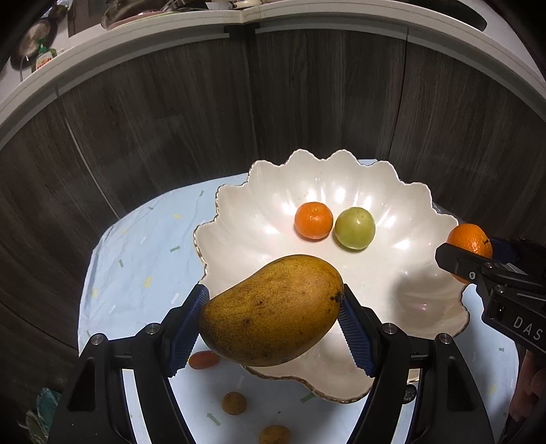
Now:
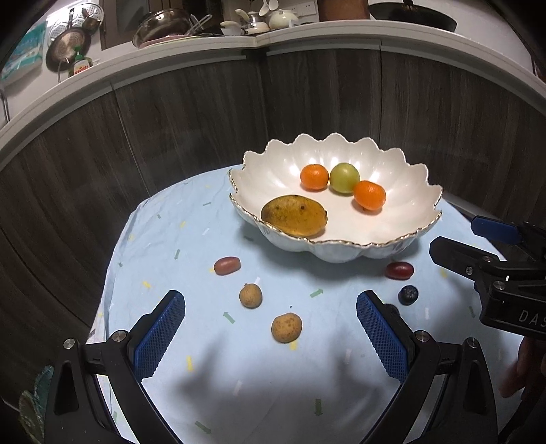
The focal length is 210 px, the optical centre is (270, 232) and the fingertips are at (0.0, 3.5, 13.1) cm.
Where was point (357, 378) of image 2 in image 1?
out of view
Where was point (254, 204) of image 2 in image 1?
[231, 271]
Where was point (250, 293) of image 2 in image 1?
[233, 401]
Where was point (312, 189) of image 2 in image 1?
[311, 238]
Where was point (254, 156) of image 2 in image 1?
[232, 192]
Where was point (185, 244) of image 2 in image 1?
[153, 314]
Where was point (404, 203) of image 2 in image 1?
[423, 264]
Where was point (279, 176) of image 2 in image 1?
[267, 215]
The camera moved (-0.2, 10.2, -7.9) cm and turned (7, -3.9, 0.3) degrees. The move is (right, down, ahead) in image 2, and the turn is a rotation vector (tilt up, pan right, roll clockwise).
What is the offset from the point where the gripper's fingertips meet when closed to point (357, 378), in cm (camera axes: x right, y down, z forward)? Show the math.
In image 1: out of view, so can't triangulate
Depth by eye ~ 13.1 cm
Right of the camera ~ 7.1 cm
Down from the camera ~ 12.0 cm
Offset = (right, down, depth) - fingertips = (7.1, 12.0, 13.1) - (0.0, 3.5, 13.1) = (7.1, 8.5, 0.0) cm
Between the fingers? no
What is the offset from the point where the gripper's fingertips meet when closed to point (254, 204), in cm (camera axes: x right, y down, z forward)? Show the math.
In image 1: (231, 271)
Lens distortion: small
Corrected for the turn = (231, 271) rotated by (-7, 3.9, -0.3) degrees = (245, 298)
Parallax in y = 298 - 204 = 94 px
Pixels from centre = 298 - 232 = 66 px
Depth = (focal length * move down - pixels from centre * move ahead) / parallax = (210 * 10.2 - 66 * (-7.9)) / 94 = (2142 - (-521.4)) / 94 = 2663.4 / 94 = 28.3 cm
Right of the camera = (x - centre x) * depth / focal length = (254 - 270) * 28.3 / 210 = -2.2 cm
Down from the camera = (y - centre y) * depth / focal length = (204 - 232) * 28.3 / 210 = -3.8 cm
Offset = (right, down, depth) - fingertips = (-2.2, -3.8, 28.3) - (0.0, 3.5, 13.1) = (-2.2, -7.3, 15.2) cm
Between the fingers? no
